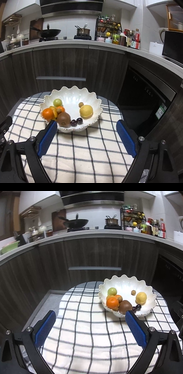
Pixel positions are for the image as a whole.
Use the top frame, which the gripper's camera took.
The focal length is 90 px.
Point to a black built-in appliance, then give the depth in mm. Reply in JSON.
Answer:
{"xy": [146, 101], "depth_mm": 497}

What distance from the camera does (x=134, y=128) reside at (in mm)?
597

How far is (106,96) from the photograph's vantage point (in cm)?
103.0

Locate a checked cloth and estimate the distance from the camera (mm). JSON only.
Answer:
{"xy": [85, 152], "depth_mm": 254}

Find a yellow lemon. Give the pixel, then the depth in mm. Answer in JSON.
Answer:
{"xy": [86, 110], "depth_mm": 364}

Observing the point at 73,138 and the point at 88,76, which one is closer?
the point at 73,138

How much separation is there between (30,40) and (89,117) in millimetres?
1559

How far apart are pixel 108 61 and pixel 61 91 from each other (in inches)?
22.16

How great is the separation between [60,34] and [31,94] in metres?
1.00

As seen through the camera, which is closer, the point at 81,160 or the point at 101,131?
the point at 81,160

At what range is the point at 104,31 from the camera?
1027 millimetres

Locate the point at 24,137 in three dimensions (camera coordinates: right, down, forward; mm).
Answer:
(-279, 187, 243)

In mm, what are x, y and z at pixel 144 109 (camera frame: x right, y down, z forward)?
(365, 116, 503)

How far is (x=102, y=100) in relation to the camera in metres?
0.53

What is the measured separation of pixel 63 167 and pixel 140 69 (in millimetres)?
725

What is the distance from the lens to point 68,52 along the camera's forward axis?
2.457 ft

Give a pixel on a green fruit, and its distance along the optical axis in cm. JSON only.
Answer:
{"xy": [58, 102], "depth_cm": 39.6}

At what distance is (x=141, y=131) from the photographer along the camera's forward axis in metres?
0.50

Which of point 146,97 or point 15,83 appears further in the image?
point 15,83

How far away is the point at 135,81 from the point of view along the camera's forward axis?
2.137 ft

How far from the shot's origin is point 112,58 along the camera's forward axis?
2.597ft

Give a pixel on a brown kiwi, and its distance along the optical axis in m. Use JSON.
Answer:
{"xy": [63, 118], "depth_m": 0.315}

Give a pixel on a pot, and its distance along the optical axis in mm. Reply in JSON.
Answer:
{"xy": [83, 31], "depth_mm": 835}
